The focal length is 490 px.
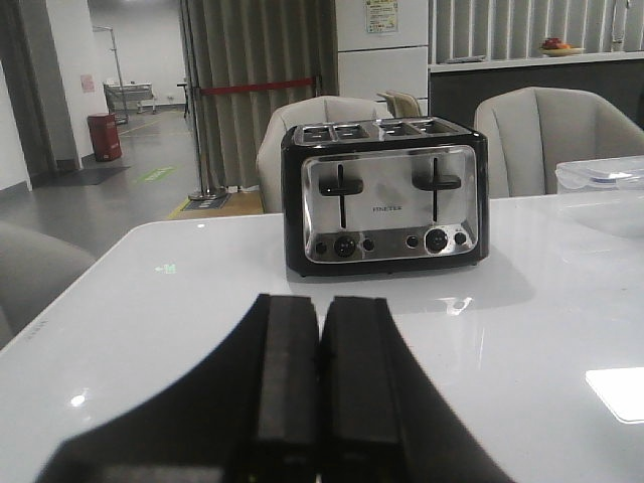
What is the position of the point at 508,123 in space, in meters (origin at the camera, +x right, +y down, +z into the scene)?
(0.508, -0.262, 1.357)

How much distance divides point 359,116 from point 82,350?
1172 mm

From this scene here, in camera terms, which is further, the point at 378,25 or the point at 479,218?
the point at 378,25

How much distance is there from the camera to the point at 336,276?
25.34 inches

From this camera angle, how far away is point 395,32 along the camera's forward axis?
10.284 ft

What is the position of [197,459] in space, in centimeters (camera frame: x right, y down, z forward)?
(-1.5, 2.9, 6.1)

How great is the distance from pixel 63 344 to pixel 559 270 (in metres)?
0.58

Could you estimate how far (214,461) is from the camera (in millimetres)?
61

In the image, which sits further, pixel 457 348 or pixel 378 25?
pixel 378 25

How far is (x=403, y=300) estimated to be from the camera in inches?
22.52

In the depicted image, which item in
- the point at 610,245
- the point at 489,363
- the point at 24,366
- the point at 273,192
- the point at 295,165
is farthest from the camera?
the point at 273,192

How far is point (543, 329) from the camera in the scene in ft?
1.62

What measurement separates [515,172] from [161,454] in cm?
142.1

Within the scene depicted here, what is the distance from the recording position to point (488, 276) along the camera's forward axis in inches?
24.50

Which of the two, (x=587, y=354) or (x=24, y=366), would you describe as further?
(x=24, y=366)

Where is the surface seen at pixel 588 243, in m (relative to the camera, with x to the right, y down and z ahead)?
(0.376, 0.034, 0.705)

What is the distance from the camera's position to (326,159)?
0.59 metres

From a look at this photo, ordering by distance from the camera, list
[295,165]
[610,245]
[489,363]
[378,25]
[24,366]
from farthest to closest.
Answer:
[378,25] > [610,245] > [295,165] > [24,366] > [489,363]

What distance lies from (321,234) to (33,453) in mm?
361

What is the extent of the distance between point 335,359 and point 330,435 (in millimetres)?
18

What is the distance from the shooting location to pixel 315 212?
0.61 metres

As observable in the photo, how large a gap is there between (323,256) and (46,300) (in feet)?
1.31

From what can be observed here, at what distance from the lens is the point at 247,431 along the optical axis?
0.07m
